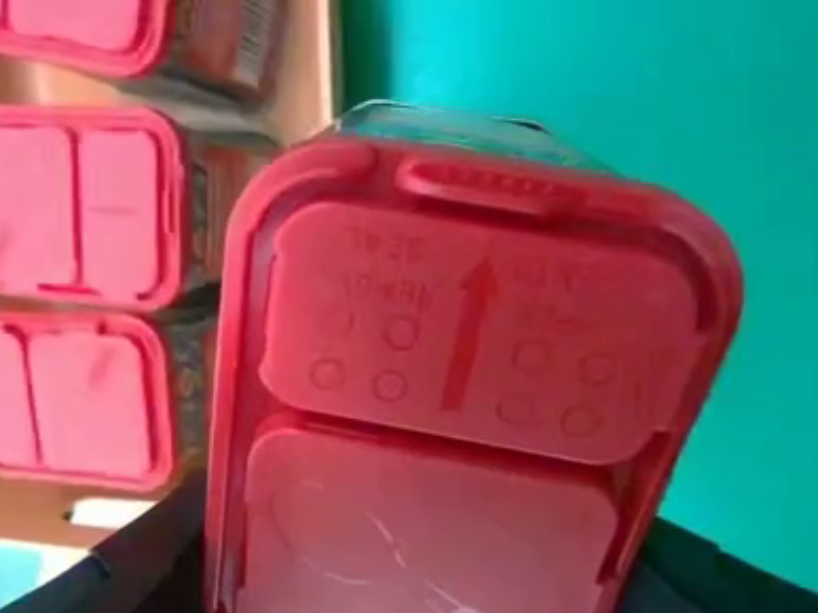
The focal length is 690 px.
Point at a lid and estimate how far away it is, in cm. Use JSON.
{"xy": [64, 377], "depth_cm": 15.5}
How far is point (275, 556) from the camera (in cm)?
7.5
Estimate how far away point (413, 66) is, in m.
0.198
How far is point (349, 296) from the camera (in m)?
0.063
